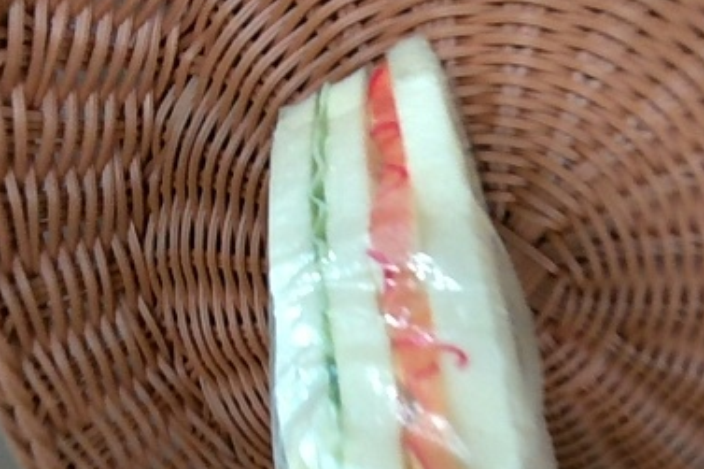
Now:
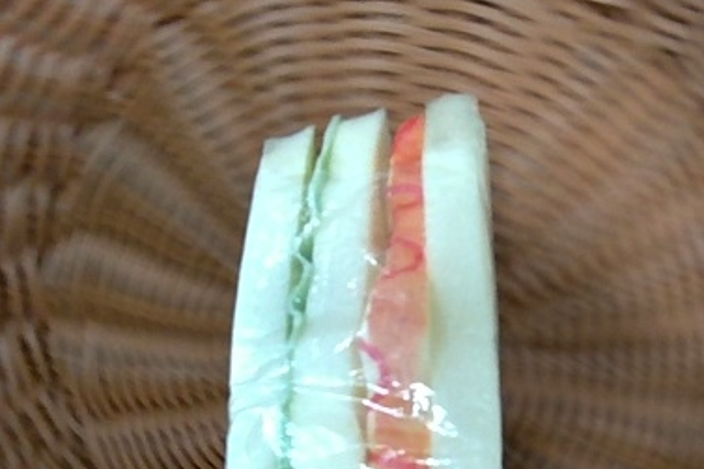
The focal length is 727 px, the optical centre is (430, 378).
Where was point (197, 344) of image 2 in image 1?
hidden
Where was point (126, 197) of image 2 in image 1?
[212, 156]
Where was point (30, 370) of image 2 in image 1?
[148, 342]
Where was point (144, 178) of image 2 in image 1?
[228, 133]
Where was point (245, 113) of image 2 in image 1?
[316, 48]
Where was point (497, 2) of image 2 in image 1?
out of view
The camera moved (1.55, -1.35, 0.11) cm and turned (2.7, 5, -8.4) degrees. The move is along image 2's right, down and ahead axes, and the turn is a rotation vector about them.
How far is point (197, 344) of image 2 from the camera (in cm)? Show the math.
In image 1: hidden, so can't triangulate
Estimated depth ≈ 22.5 cm
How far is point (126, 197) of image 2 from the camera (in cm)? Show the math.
In image 1: (212, 156)
Lens distortion: small
With the camera's turn undone = (212, 156) rotated by (-2.7, -5, 8.4) degrees = (178, 153)
Shift in x = 178 - 126 = 52 px
Pixels from centre = 178 - 430 = -252 px
Depth = (focal length · move right - pixels from centre · move ahead) / shift = (727 · 1.55 - (-252) · 0.11) / 52 = (1126.85 - (-27.72)) / 52 = 1154.57 / 52 = 22.2 cm
